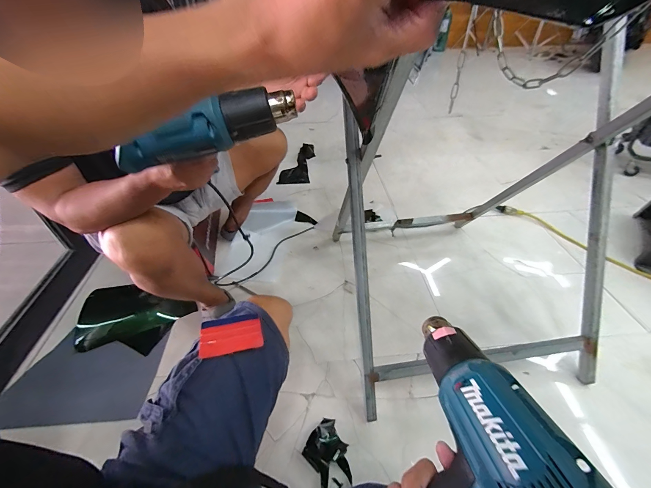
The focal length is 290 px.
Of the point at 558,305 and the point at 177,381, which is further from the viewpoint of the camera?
the point at 558,305

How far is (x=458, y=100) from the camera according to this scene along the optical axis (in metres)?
2.402

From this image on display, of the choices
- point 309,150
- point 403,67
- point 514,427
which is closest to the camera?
point 514,427

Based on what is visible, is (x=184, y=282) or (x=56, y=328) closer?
(x=184, y=282)

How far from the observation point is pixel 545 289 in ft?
3.244

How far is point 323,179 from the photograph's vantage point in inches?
60.11

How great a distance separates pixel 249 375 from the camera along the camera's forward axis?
0.460 m

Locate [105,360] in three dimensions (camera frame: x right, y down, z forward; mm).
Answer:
(-623, 331, 817)

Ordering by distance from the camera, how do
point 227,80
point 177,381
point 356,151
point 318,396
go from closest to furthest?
point 227,80 → point 177,381 → point 356,151 → point 318,396

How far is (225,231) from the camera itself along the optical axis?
1.182 meters

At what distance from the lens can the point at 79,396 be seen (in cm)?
72.8

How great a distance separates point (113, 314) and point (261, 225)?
59.2 cm

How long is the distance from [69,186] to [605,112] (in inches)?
43.92

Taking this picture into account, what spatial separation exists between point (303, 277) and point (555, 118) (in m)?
2.260

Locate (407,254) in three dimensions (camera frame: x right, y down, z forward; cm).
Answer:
(32.4, 4.2, 113.6)

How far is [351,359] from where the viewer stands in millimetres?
798

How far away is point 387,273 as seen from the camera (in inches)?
42.03

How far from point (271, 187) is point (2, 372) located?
1128 millimetres

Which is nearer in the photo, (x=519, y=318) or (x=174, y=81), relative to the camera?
(x=174, y=81)

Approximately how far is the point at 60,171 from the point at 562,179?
2.116 m

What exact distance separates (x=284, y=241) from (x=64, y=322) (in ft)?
2.439

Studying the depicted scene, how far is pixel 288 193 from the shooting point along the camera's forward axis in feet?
4.783

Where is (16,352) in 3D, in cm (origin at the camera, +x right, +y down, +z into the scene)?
(-89.7, 31.7, 83.9)
